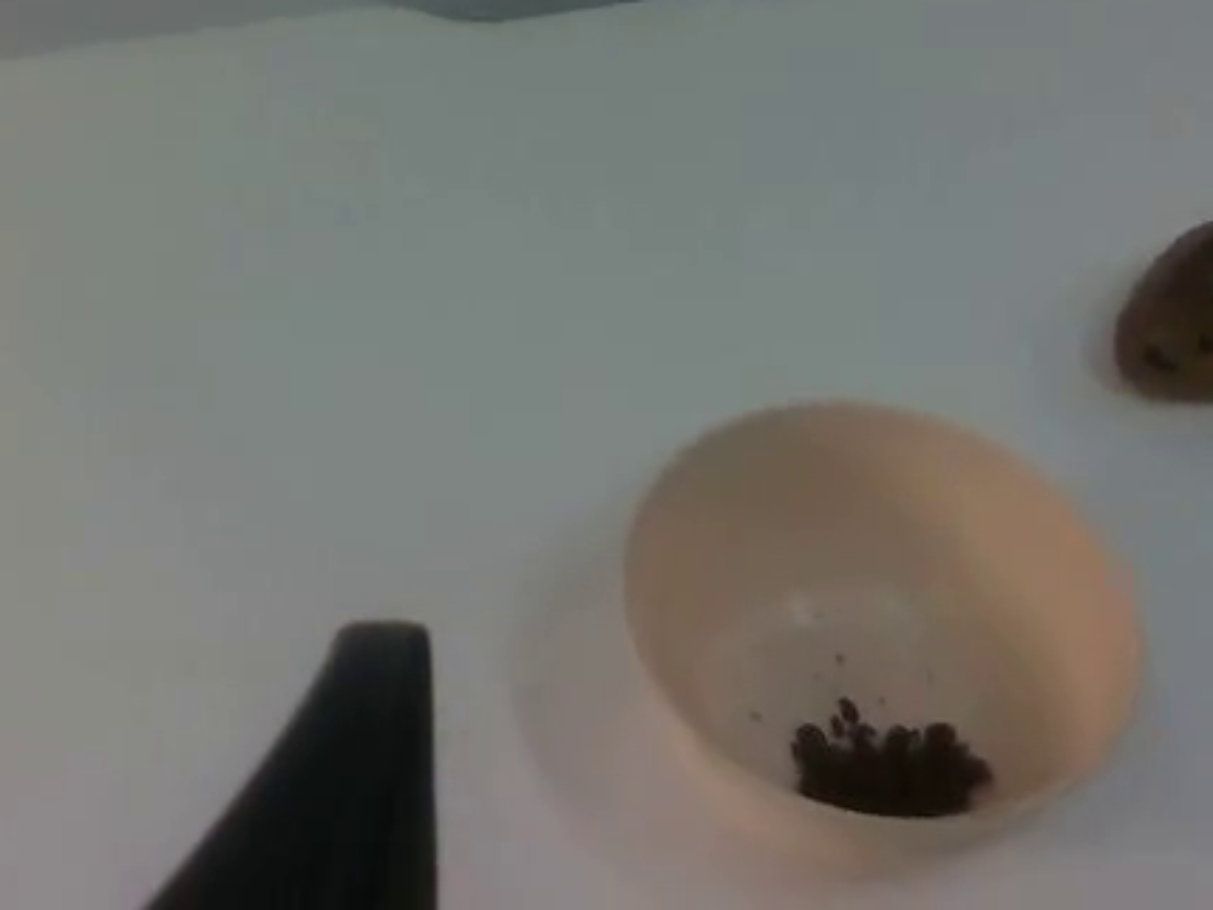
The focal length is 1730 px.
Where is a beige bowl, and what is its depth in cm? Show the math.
Location: (783, 542)
Edges: (797, 407), (973, 840)
Apparent size = √((973 − 797)² + (840 − 407)²) = 467 px
Physical size ≈ 13.7 cm
Depth = focal length × physical size ÷ apparent size = 1730 × 13.7 ÷ 467 = 50.8 cm
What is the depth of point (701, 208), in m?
0.716
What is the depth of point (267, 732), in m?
0.533
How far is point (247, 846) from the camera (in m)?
0.087
